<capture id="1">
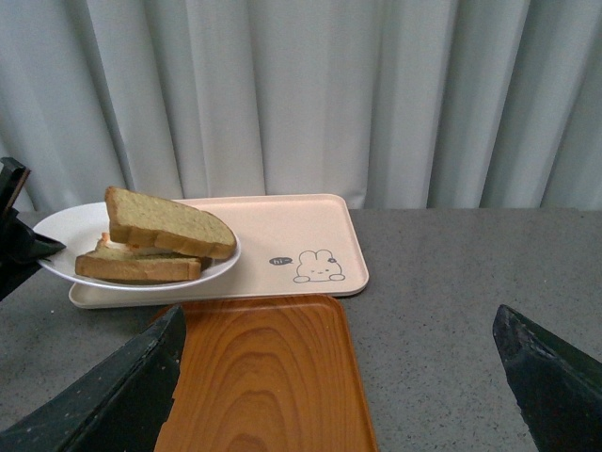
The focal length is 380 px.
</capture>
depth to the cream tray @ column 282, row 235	589 mm.
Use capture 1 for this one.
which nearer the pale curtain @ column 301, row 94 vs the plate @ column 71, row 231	The plate.
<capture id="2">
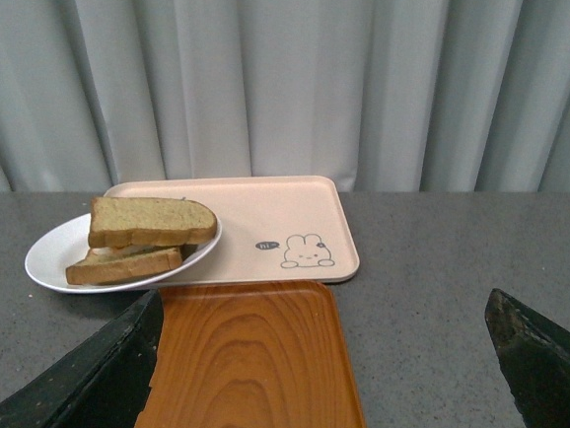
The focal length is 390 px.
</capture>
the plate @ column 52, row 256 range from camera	479 mm.
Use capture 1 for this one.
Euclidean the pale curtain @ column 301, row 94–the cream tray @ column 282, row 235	219 mm.
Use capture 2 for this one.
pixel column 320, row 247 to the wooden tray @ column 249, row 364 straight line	206 mm.
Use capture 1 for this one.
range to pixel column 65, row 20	515 mm.
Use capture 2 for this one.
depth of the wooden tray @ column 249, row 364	371 mm.
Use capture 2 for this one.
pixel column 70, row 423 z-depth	64 mm.
